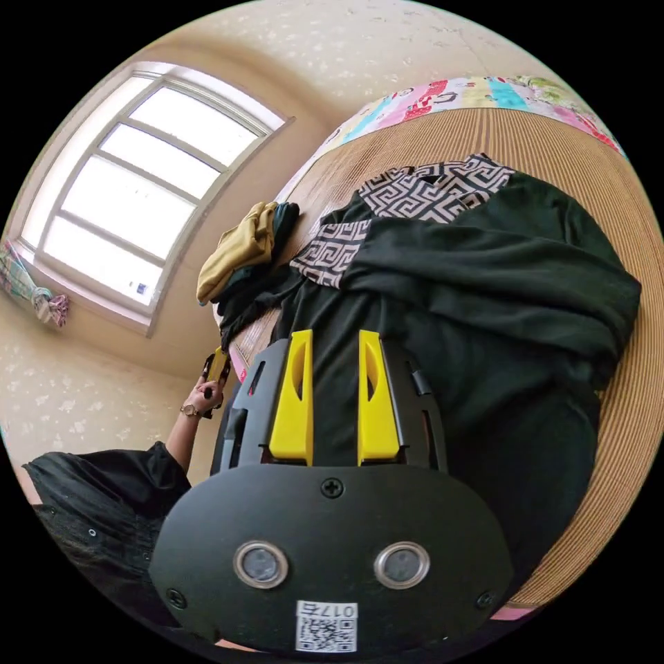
### Tell me whether the spot at (x=373, y=189) is closer to the camera than the spot at (x=183, y=308). Format: JSON
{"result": true}

### Tell me whether the spot at (x=421, y=402) is closer to the camera than the spot at (x=212, y=234). Format: JSON
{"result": true}

### Tell me whether the spot at (x=168, y=316) is closer to the camera than the spot at (x=282, y=411). Format: JSON
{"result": false}

